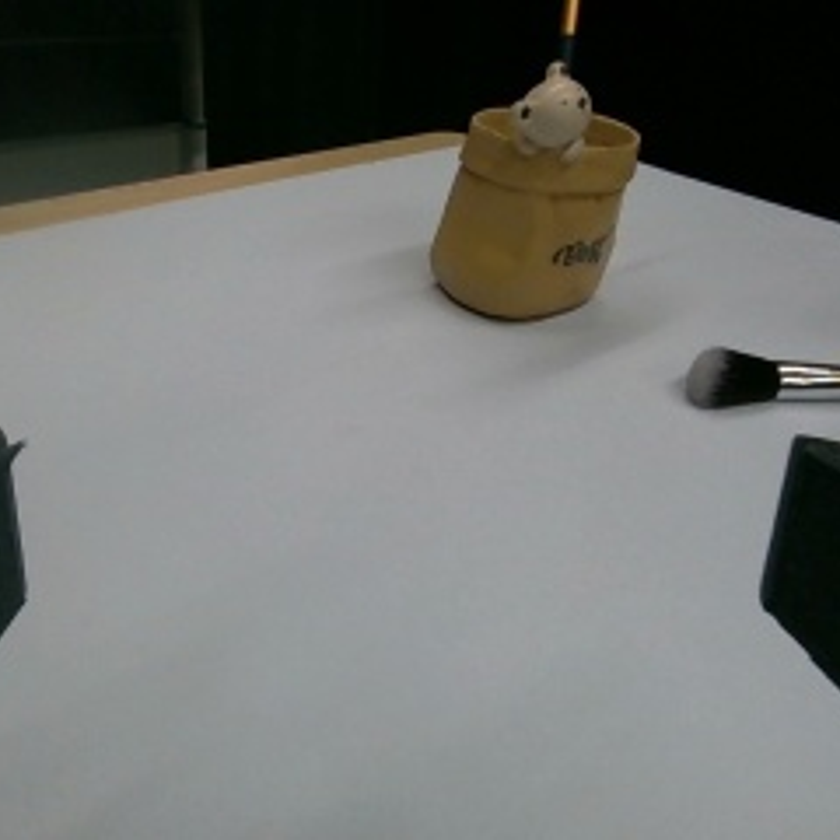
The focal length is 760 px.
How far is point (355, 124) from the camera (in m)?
1.663
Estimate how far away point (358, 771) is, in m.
0.167
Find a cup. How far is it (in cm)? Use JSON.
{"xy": [530, 225], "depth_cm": 32.1}
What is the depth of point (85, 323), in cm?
32.9
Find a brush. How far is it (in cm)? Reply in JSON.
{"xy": [733, 376], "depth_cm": 29.3}
